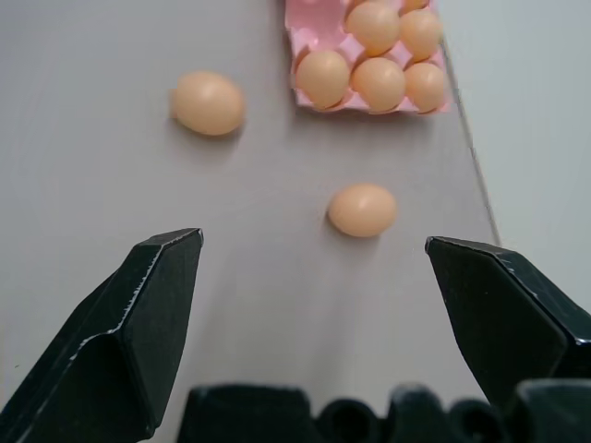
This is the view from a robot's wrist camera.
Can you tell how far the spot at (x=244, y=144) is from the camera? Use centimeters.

Around 24.3 centimeters.

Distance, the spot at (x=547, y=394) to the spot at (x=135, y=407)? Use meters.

Around 0.065 meters.

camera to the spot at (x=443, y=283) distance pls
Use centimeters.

Around 9.5 centimeters.

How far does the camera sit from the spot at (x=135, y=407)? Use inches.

Around 2.5 inches.

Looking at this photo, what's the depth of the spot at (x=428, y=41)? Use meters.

Around 0.285 meters.

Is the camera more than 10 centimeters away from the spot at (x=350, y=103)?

Yes.

